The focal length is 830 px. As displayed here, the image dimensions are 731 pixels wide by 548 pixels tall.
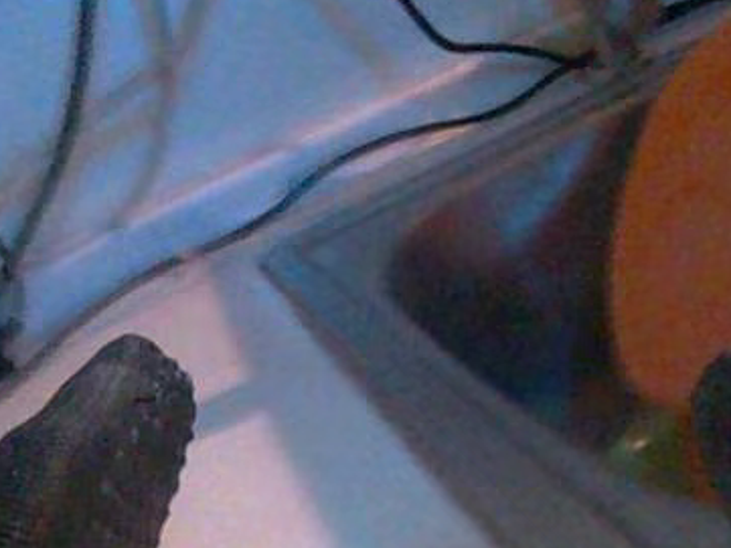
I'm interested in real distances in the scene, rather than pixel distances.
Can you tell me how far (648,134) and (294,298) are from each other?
20.1 cm

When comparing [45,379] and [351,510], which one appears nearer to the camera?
[351,510]

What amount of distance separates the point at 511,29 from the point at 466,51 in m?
0.035

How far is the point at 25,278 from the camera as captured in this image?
18.15 inches

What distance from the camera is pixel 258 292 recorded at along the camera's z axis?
0.405m

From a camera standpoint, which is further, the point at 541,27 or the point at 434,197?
the point at 541,27

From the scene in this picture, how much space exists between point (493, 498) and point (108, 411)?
0.144 meters

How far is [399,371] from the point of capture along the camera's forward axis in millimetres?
286

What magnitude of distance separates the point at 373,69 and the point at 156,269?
0.590ft

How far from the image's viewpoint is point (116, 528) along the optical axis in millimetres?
76

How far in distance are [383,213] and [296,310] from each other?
0.092 meters

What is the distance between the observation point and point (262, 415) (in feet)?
0.968

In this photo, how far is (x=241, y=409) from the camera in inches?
11.96

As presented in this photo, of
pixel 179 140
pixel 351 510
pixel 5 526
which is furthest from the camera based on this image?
pixel 179 140

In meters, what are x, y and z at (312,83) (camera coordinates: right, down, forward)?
(-0.031, -0.114, 0.502)

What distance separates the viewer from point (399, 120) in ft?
1.711

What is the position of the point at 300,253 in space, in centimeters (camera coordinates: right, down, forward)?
(-3.3, -1.0, 42.3)

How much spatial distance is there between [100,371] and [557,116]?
16.62 inches

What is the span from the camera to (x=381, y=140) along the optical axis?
52.0cm

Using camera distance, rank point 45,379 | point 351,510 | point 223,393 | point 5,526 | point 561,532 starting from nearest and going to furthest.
point 5,526
point 561,532
point 351,510
point 223,393
point 45,379

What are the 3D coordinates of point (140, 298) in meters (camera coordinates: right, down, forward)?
(-0.122, 0.014, 0.446)

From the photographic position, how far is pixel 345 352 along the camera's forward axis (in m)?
0.315
